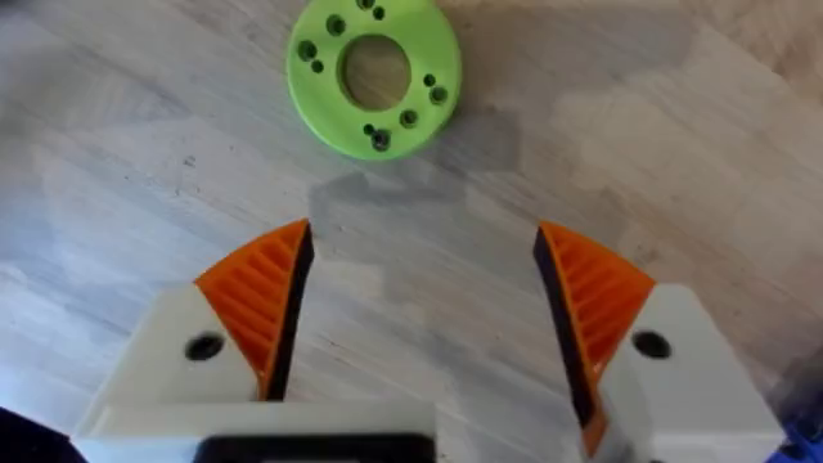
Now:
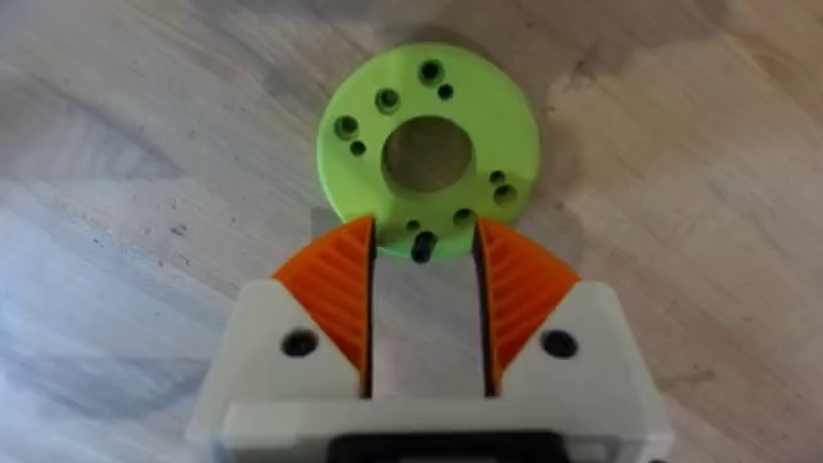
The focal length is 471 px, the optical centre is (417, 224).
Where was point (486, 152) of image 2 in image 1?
[417, 57]
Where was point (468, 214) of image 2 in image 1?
[413, 115]
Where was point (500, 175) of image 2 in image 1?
[431, 76]
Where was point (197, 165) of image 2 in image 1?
[199, 103]
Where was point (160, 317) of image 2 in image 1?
[180, 241]
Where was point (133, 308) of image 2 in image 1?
[159, 234]
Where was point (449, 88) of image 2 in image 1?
[381, 9]
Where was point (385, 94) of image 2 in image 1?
[333, 19]
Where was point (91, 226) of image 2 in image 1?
[122, 165]
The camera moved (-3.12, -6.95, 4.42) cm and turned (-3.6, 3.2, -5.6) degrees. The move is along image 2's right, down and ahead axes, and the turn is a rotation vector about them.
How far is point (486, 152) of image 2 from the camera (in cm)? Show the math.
Same point in image 1: (417, 57)
Lens distortion: small
Without the rotation = (417, 57) rotated by (3.6, -3.2, 5.6) degrees = (409, 22)
Parallax in y = 22 - 152 = -130 px
Pixels from centre = 22 - 224 = -202 px
Depth = (focal length × move down - pixels from centre × move ahead) / parallax = (471 × (-6.95) - (-202) × 4.42) / (-130) = (-3273.45 - (-892.84)) / (-130) = -2380.61 / (-130) = 18.3 cm
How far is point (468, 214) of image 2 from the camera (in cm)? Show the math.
Same point in image 1: (413, 115)
Lens distortion: small
Without the rotation = (413, 115) rotated by (3.6, -3.2, 5.6) degrees = (399, 82)
Parallax in y = 82 - 214 = -132 px
Pixels from centre = 82 - 224 = -142 px
Depth = (focal length × move down - pixels from centre × move ahead) / parallax = (471 × (-6.95) - (-142) × 4.42) / (-132) = (-3273.45 - (-627.64)) / (-132) = -2645.81 / (-132) = 20.0 cm
